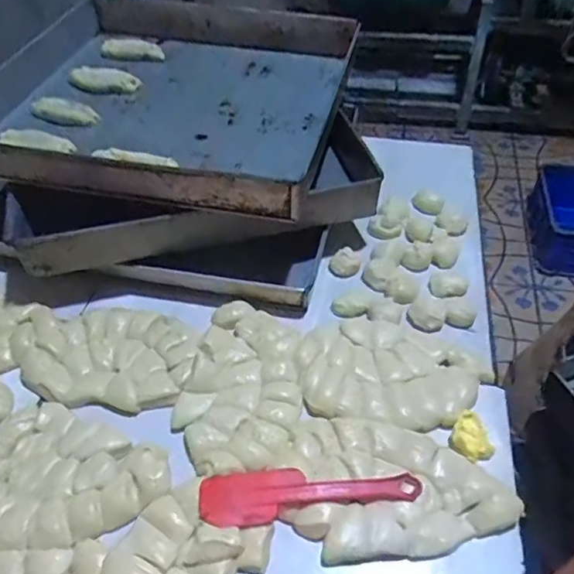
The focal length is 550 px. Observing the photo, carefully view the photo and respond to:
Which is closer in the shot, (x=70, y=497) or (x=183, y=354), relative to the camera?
(x=70, y=497)

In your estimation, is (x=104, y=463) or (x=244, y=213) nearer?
(x=104, y=463)

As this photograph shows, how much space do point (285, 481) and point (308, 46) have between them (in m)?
0.718

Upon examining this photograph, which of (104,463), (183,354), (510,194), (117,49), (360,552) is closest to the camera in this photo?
(360,552)

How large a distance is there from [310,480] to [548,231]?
1.826m

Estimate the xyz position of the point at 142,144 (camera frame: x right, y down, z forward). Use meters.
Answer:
(-0.197, -0.194, 0.758)

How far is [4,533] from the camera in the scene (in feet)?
1.540

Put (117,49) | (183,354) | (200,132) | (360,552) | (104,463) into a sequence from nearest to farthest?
(360,552)
(104,463)
(183,354)
(200,132)
(117,49)

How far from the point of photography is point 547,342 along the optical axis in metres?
1.393

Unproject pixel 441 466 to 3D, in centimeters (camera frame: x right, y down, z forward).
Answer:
(14.8, 17.2, 51.7)

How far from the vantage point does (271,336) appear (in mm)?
632

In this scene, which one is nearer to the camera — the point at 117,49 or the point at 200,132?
the point at 200,132

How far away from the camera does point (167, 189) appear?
0.637 m

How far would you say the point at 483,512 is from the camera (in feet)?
1.610

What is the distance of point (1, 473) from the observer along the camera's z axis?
51.0 cm

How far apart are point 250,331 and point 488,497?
1.002ft

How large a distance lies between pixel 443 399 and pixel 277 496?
20.7 centimetres

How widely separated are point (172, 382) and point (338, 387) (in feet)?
0.587

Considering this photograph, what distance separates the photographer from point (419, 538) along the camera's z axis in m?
0.471

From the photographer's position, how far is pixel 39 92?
82.4 centimetres

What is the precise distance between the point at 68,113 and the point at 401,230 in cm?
49.0

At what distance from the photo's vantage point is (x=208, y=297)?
2.299ft

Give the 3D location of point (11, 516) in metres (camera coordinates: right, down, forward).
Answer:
(-0.248, 0.207, 0.479)
